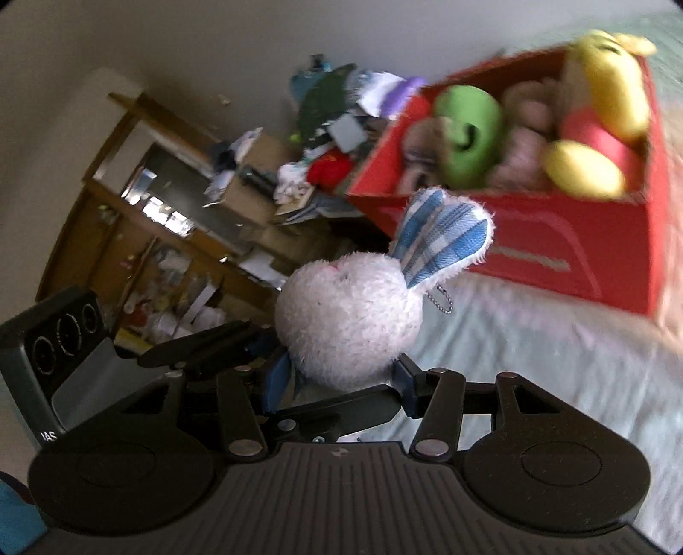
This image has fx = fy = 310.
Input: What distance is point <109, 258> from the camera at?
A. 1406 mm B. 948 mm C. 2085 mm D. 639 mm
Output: C. 2085 mm
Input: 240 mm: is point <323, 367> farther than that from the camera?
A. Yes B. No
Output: B. No
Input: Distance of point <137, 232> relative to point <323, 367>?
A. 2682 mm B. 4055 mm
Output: A. 2682 mm
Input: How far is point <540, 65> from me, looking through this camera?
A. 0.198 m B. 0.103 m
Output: A. 0.198 m
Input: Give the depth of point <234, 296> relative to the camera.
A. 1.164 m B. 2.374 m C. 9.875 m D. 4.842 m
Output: B. 2.374 m
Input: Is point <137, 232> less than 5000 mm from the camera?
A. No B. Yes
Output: B. Yes
